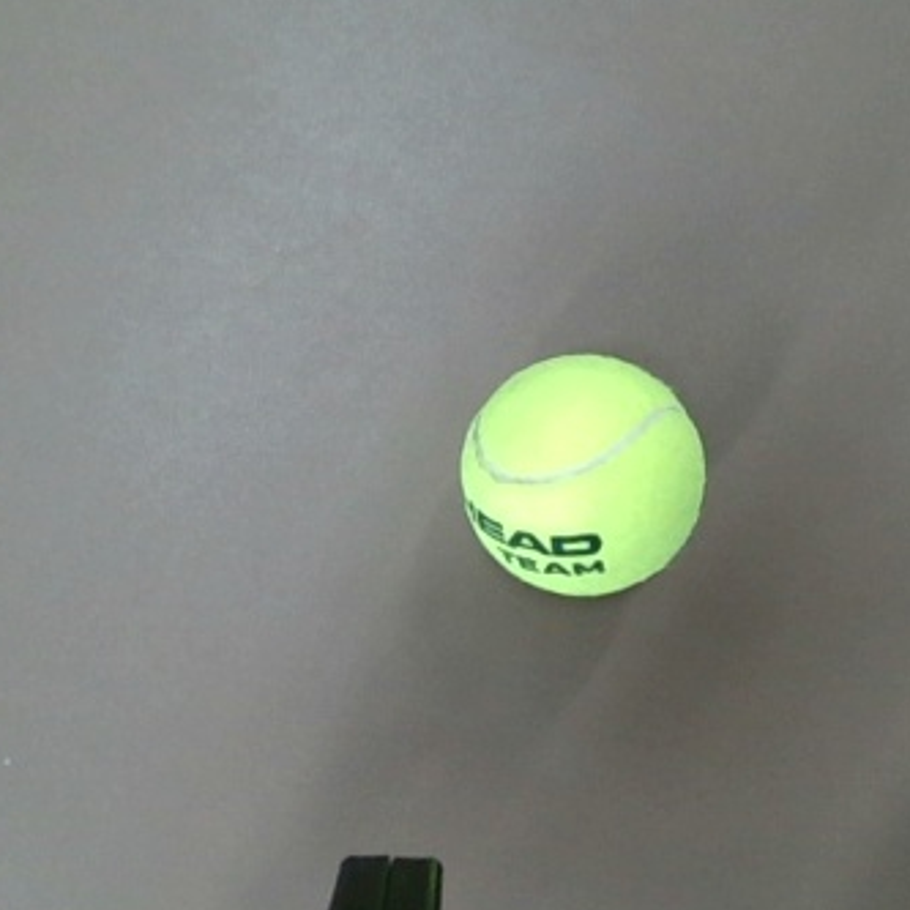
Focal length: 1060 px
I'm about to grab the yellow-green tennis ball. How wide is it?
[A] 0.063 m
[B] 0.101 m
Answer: A
